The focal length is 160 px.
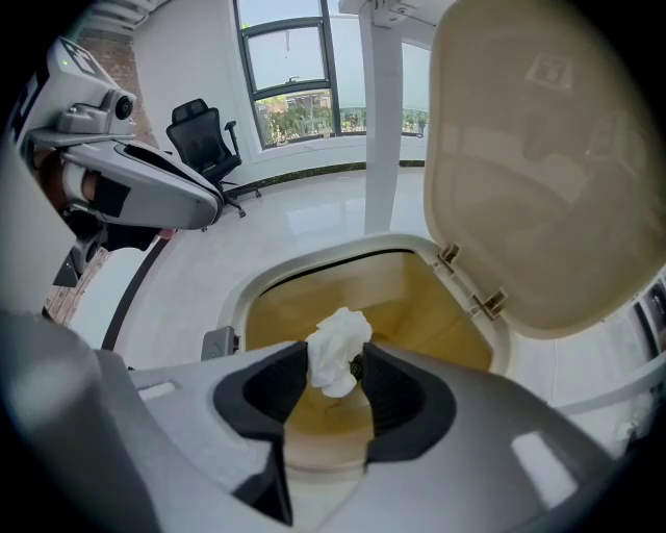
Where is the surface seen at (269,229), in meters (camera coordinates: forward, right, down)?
(1.069, -0.459, -0.274)

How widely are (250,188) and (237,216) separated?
1.796ft

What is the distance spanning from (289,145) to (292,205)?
917 mm

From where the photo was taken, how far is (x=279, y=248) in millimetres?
921

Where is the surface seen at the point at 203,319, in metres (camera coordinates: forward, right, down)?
(0.640, -0.654, 0.263)

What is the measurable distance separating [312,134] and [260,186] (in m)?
0.93

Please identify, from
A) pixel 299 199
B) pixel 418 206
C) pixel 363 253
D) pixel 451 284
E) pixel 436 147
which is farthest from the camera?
pixel 299 199

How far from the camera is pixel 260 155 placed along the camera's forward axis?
146.6 centimetres

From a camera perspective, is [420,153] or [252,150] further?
[420,153]

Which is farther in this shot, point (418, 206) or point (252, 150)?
point (252, 150)

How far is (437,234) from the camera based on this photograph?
0.17 m

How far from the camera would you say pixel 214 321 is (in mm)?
632

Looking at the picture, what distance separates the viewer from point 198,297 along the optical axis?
0.73 m

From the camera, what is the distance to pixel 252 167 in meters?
1.53

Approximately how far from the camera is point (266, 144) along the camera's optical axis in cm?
155.9

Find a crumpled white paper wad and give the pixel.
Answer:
[338,350]

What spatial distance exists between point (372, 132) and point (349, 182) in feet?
4.76

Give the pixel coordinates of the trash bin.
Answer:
[311,276]

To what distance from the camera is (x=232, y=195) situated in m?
1.50
